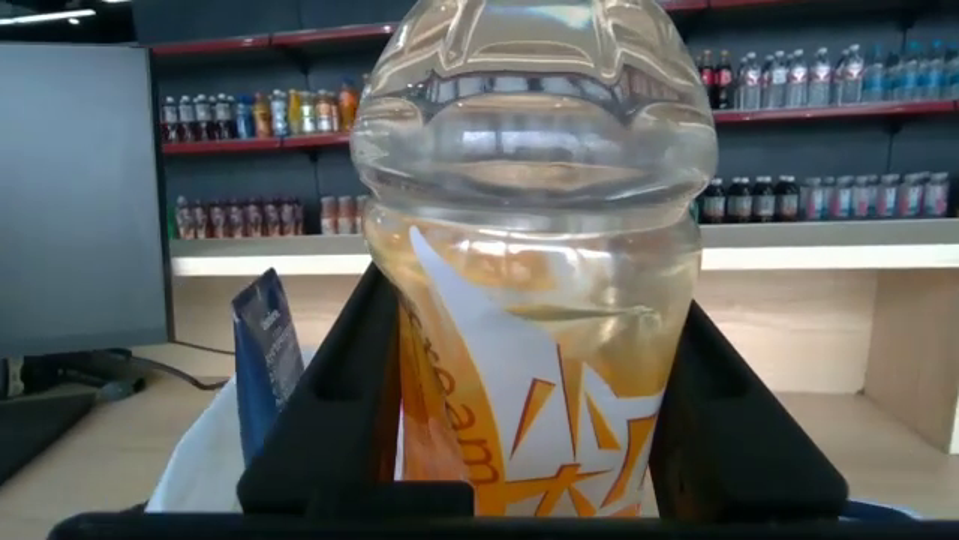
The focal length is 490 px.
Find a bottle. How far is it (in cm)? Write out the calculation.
Position in the image: (820, 74)
Edge pixels: (818, 107), (823, 48)
Size in pixels = √((823 − 818)² + (107 − 48)²) = 59 px
True size ≈ 18.2 cm
Depth = focal length × true size / size in pixels = 490 × 18.2 / 59 = 151.2 cm
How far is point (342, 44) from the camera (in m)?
1.696
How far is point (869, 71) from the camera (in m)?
1.514
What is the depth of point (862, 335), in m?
0.492
